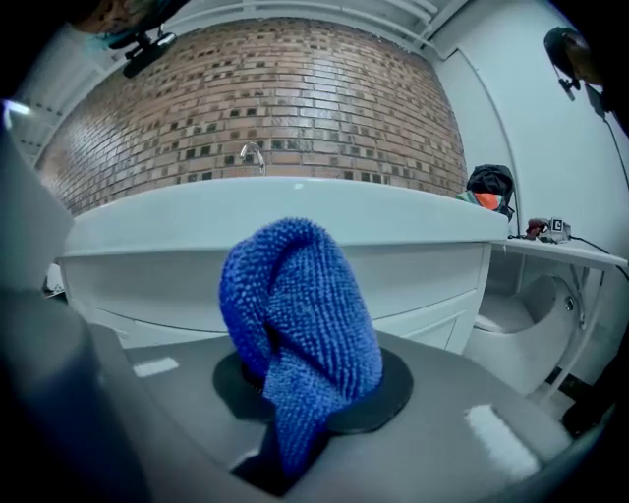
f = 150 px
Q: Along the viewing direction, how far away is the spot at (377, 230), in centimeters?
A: 10.7 cm
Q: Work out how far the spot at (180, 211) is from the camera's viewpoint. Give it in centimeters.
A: 8.0 cm
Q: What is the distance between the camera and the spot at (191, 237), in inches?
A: 3.3 in
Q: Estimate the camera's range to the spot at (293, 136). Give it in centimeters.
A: 53.7 cm
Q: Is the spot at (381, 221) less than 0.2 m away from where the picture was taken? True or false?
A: True
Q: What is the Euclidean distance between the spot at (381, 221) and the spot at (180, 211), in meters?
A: 0.147 m
